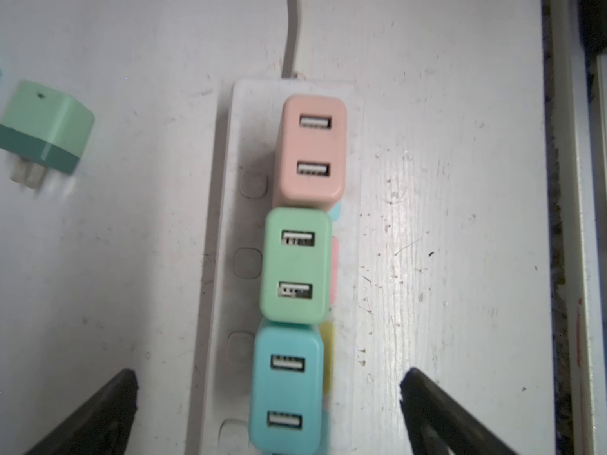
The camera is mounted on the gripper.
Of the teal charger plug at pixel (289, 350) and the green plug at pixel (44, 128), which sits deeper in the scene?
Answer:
That would be the green plug.
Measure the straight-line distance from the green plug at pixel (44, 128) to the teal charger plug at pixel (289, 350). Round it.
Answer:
I'd say 7 inches.
